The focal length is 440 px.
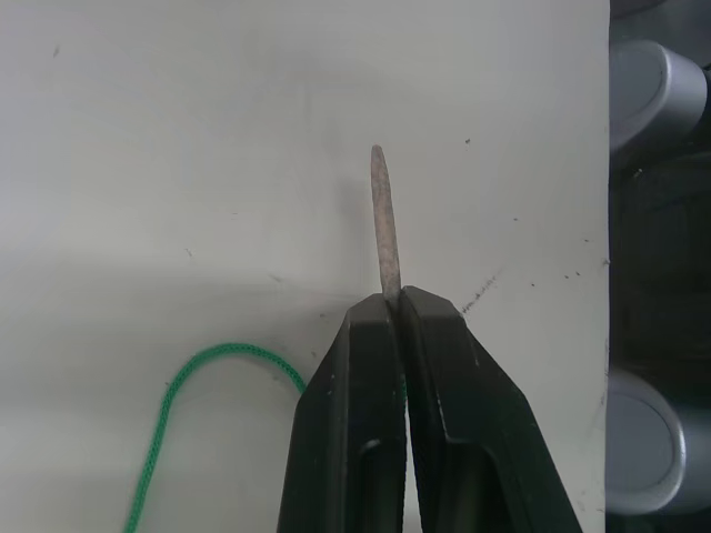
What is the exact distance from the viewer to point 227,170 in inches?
4.64

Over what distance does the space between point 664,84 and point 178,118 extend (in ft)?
1.034

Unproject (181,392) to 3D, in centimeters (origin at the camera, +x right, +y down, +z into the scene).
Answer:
(-4.1, 3.0, 10.3)

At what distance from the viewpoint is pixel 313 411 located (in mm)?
67

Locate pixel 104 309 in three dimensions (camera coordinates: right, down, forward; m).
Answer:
(-0.060, 0.011, 0.104)

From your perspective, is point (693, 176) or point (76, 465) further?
point (693, 176)

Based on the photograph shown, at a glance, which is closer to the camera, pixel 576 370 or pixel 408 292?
pixel 408 292

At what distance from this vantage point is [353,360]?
0.069 m

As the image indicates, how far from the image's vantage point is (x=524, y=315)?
12.7cm

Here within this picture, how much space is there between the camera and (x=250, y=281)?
0.112 m

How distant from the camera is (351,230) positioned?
0.396ft

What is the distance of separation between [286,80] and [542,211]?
0.087m

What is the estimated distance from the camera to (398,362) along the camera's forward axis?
70mm

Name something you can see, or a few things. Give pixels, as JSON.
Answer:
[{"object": "lace", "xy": [167, 411]}]

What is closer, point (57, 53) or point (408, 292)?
point (408, 292)

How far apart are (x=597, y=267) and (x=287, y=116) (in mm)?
105

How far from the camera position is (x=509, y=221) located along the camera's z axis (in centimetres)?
13.2

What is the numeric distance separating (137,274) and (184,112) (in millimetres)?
46
